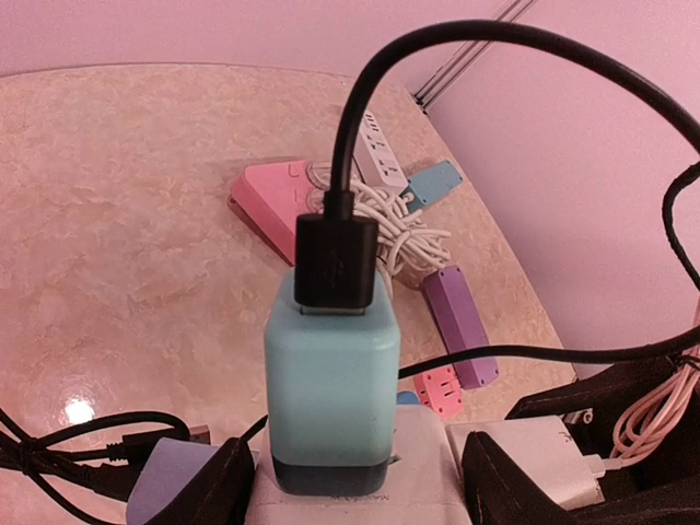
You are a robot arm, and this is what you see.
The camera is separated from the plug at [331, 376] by 6.7 centimetres.
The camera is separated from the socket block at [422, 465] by 8.9 centimetres.
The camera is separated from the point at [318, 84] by 60.0 centimetres.
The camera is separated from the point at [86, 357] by 25.1 centimetres.
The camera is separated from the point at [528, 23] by 62.9 centimetres.
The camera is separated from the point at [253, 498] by 7.8 centimetres.
